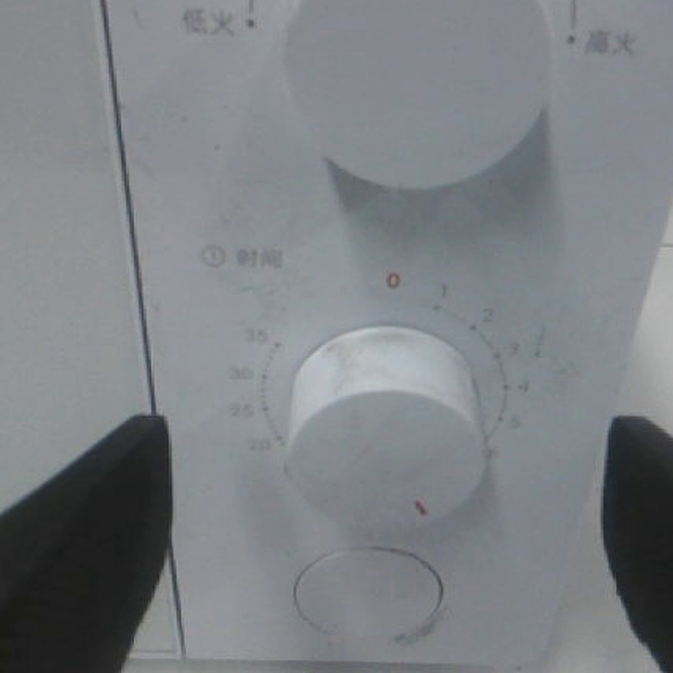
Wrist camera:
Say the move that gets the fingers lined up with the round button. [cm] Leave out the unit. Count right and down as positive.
[-0.5, 7.0]
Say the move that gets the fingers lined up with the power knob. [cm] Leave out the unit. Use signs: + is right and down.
[0.4, -6.1]
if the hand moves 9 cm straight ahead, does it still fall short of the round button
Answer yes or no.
no
